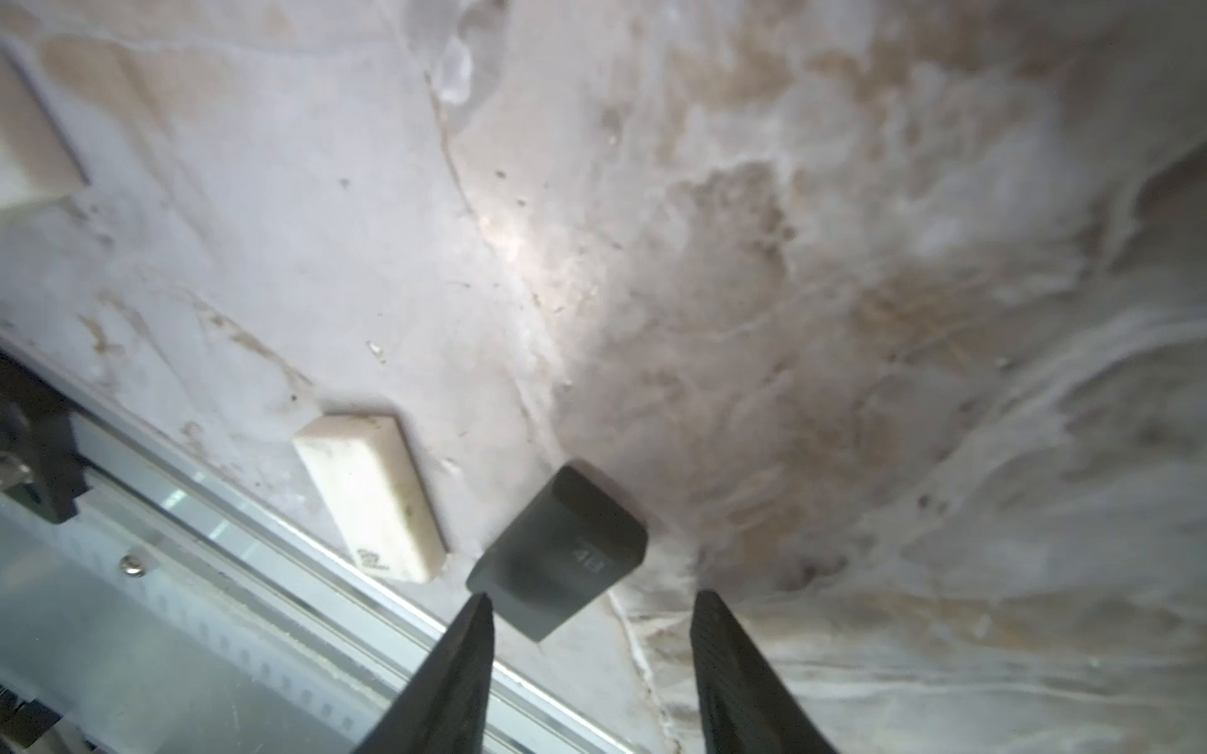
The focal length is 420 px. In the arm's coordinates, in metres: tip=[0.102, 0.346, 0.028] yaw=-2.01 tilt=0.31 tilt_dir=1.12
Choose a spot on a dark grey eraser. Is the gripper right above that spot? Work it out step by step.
Dark grey eraser: at (559, 555)
Where the gripper would land: (602, 600)
Gap right in the image ≈ -0.010 m
Gap up in the image ≈ 0.011 m
Image right, in the arm's axes = (cos(yaw), sin(yaw)) = (cos(-2.01), sin(-2.01)) = (-0.425, -0.905)
Image up, in the arm's axes = (-sin(yaw), cos(yaw)) = (0.905, -0.425)
Move = gap right × image right + gap up × image up = -0.010 × (-0.425, -0.905) + 0.011 × (0.905, -0.425) = (0.014, 0.004) m
Goal = tip + move = (0.102, 0.346) + (0.014, 0.004) = (0.116, 0.350) m
Distance to move = √(0.014² + 0.004²) = 0.015 m
Lined up (within 0.02 m)? 0.015 < 0.02, so yes
